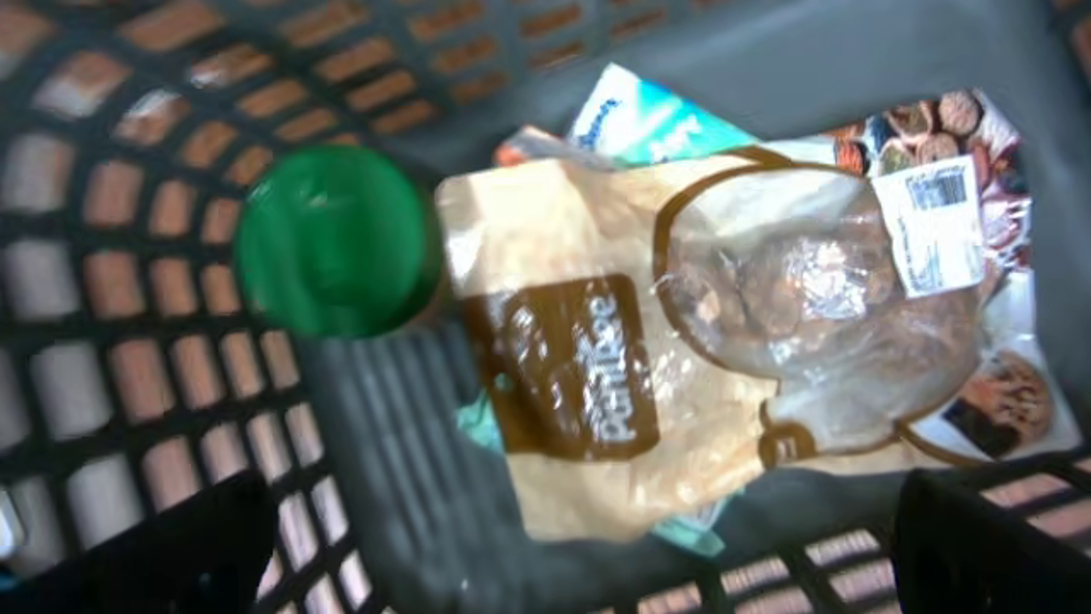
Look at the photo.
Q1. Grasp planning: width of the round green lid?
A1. 6.8 cm

